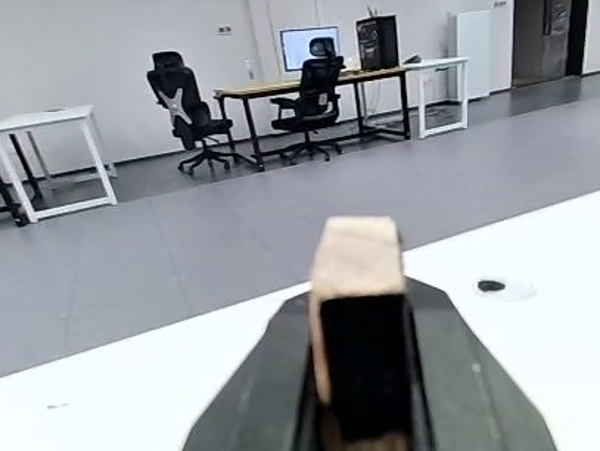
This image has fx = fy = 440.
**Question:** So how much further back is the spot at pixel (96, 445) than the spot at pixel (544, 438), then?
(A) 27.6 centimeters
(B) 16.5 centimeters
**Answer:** (A)

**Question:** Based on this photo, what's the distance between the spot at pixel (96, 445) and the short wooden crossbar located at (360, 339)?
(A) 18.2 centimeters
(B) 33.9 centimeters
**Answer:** (B)

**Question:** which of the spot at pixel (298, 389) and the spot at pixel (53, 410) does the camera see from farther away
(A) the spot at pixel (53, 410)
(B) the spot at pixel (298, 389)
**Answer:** (A)

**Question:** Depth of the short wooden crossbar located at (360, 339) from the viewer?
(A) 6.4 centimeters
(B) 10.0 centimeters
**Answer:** (A)

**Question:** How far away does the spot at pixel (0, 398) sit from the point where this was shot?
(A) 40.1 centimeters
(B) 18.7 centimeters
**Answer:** (A)

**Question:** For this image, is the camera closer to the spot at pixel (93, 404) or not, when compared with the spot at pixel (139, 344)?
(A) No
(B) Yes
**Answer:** (B)

